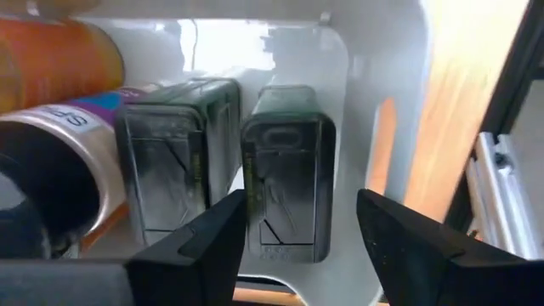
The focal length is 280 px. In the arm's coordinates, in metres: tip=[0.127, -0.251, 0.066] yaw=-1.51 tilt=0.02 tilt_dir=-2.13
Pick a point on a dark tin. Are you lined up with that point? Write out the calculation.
Dark tin: pixel (285, 182)
Where the gripper would land: (299, 203)
Error right in the image ~ -0.006 m
Error up in the image ~ 0.015 m
Image right, in the arm's axes = (cos(yaw), sin(yaw)) = (cos(-1.51), sin(-1.51)) = (0.061, -0.998)
Image up, in the arm's axes = (-sin(yaw), cos(yaw)) = (0.998, 0.061)
Move = error right * image right + error up * image up = -0.006 * (0.061, -0.998) + 0.015 * (0.998, 0.061) = (0.015, 0.007) m
New position = tip + move = (0.127, -0.251) + (0.015, 0.007) = (0.142, -0.244) m
Distance to move = sqrt(0.015**2 + 0.007**2) = 0.017 m
Lined up (within 0.02 m)? 0.017 < 0.02, so yes
